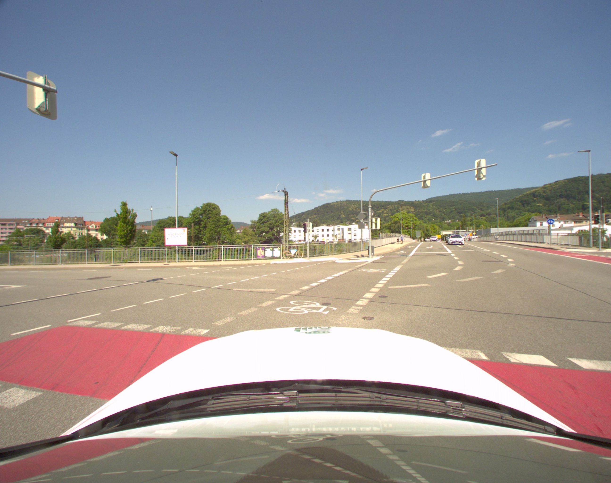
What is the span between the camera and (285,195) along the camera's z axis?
29.4 meters

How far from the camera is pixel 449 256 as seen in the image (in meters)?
17.1

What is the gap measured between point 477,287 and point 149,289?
10540 mm

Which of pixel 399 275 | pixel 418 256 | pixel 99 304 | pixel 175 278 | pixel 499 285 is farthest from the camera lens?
pixel 418 256

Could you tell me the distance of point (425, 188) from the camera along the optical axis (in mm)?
16297

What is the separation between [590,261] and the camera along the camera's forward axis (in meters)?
12.4

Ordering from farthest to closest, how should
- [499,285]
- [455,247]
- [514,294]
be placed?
[455,247] → [499,285] → [514,294]

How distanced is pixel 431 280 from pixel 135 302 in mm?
9134

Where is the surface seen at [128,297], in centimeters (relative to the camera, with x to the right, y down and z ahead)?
(-544, 168, 686)

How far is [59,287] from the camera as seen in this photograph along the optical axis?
29.6 feet

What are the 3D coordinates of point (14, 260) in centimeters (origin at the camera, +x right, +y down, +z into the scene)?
(-2952, 206, 2287)

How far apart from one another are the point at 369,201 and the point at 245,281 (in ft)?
41.3

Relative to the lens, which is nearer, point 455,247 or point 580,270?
point 580,270

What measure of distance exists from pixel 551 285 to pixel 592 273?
14.9 feet

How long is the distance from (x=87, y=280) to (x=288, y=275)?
924cm

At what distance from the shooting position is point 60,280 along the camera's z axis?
1105 cm

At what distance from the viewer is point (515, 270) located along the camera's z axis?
9.78m

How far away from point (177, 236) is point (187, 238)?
830mm

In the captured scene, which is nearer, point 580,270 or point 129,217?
point 580,270

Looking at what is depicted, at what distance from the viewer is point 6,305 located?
6.40 metres

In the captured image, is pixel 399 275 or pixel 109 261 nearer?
pixel 399 275

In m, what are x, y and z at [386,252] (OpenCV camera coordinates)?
(7.96, 1.31, 23.76)

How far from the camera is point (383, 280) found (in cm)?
842
